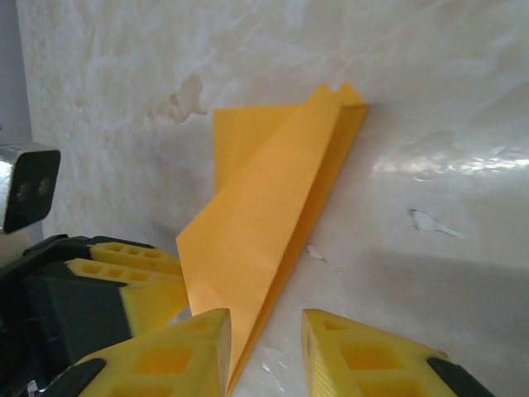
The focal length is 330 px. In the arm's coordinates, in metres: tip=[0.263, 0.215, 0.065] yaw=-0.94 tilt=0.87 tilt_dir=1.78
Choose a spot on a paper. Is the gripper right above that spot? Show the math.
Paper: at (254, 212)
Where the gripper would land: (365, 277)
Error right in the image: about -0.042 m
Error up in the image: about 0.024 m
Image right, in the arm's axes = (cos(yaw), sin(yaw)) = (cos(-0.94), sin(-0.94)) = (0.590, -0.808)
Image up, in the arm's axes = (-sin(yaw), cos(yaw)) = (0.808, 0.590)
Move = error right * image right + error up * image up = -0.042 * (0.590, -0.808) + 0.024 * (0.808, 0.590) = (-0.005, 0.048) m
Goal = tip + move = (0.263, 0.215) + (-0.005, 0.048) = (0.258, 0.263) m
Distance to move = sqrt((-0.005)^2 + 0.048^2) = 0.048 m
Lined up (within 0.02 m)? 0.048 >= 0.02, so no
